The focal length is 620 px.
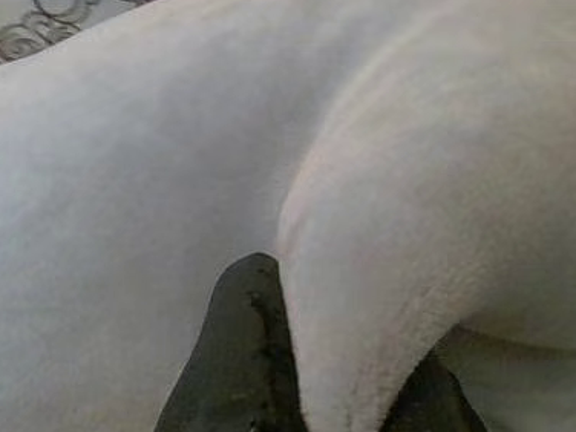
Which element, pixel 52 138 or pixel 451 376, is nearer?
pixel 451 376

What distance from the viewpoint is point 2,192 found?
11.5 cm

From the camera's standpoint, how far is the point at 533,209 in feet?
0.247

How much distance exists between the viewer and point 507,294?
2.99 inches

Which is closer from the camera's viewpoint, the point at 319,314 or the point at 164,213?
the point at 319,314

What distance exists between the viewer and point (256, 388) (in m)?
0.060

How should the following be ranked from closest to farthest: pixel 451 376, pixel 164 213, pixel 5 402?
pixel 451 376, pixel 5 402, pixel 164 213

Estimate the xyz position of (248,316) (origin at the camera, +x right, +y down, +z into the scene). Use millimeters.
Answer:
(-4, 11, 67)

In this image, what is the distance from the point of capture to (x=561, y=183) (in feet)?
0.259

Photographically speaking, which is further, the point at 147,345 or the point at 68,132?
the point at 68,132

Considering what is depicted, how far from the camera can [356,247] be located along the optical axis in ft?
0.226

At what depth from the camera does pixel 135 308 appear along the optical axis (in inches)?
3.80

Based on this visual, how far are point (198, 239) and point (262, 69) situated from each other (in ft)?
0.122

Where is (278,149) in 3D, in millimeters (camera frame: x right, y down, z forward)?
(-2, -12, 112)

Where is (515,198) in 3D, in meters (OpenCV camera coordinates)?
(0.027, -0.002, 0.075)

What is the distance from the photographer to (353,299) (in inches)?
2.63

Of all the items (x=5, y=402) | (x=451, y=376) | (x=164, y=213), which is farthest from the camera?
(x=164, y=213)

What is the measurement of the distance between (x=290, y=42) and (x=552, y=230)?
0.066 meters

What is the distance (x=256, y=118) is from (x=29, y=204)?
0.146 feet

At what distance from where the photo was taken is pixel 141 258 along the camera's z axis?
10.4cm

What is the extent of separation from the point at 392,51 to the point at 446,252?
0.053 m

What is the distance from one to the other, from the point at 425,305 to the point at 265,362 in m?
0.018
